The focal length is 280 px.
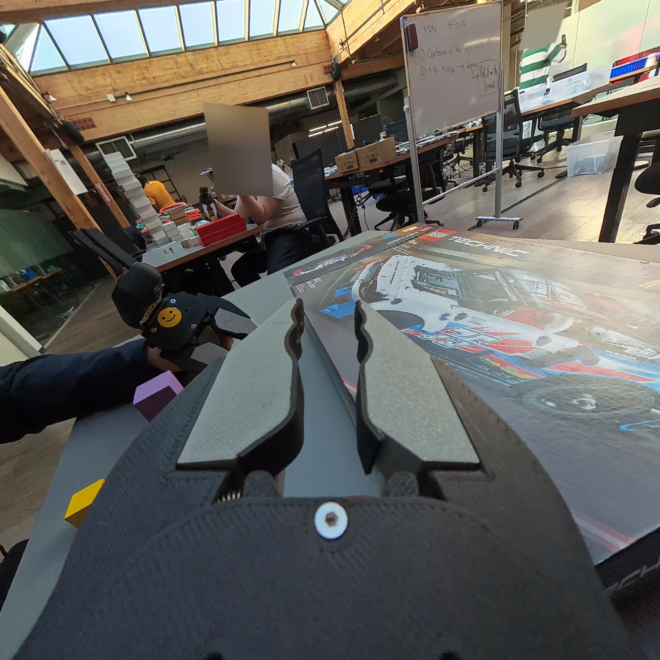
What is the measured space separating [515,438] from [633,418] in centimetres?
11.3

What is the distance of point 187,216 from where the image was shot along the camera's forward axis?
3300 mm

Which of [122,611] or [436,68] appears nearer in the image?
[122,611]

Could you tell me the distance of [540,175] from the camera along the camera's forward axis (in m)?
3.527

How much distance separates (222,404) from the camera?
0.253ft

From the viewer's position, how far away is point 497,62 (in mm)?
1983

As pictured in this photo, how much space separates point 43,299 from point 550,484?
6.322 m

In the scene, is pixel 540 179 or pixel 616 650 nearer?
pixel 616 650

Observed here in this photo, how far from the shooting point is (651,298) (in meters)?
0.188

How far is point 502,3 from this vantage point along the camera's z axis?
1.843 m

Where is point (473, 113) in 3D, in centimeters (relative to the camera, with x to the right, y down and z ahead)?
(105.0, -159.0, 203.2)

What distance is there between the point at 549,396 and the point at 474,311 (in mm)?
101

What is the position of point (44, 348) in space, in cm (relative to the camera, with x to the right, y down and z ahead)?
(-370.8, 24.3, 359.2)

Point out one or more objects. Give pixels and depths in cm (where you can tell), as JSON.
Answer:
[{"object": "yellow block", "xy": [84, 500]}, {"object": "purple block", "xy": [157, 393], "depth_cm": 19.1}, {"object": "box", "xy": [500, 357], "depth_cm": 18.5}]

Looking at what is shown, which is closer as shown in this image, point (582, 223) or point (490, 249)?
point (490, 249)

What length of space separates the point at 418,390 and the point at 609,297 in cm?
21.9

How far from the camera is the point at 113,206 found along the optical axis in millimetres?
4963

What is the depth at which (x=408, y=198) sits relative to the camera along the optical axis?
99.41 inches
